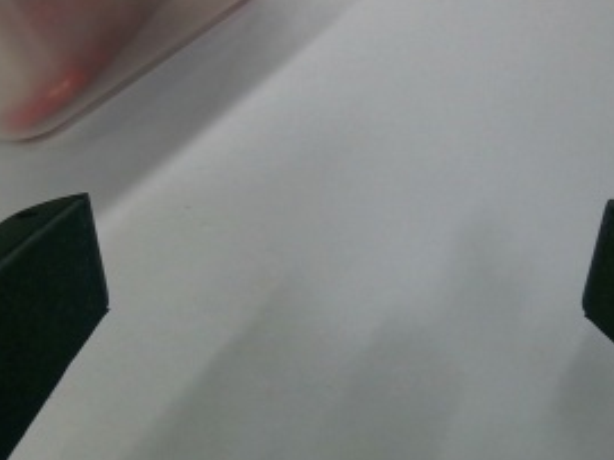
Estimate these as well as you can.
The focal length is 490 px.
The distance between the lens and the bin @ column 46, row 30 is 14.6 centimetres.
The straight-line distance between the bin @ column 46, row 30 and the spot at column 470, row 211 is 13.7 centimetres.
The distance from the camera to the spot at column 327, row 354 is 12.9 centimetres.
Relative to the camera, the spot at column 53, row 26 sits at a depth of 14.6 centimetres.
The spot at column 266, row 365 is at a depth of 12.9 centimetres.
